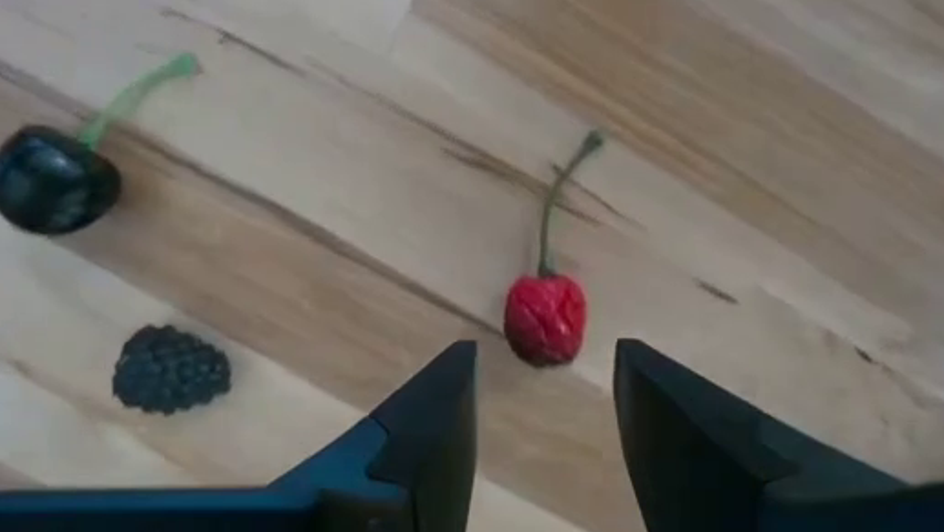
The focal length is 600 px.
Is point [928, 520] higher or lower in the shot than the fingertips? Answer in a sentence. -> Point [928, 520] is lower in the shot.
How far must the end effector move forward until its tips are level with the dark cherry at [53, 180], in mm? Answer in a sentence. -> The gripper's remaining advance to be level with the dark cherry at [53, 180] is 35 millimeters.
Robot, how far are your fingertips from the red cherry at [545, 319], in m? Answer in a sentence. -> The red cherry at [545, 319] is located 0.025 meters from the end effector's fingertips.
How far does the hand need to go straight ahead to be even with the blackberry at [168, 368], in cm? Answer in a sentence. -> The remaining forward travel before the fingers are even with the blackberry at [168, 368] is 3.4 centimeters.
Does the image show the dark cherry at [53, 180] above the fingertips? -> Yes.
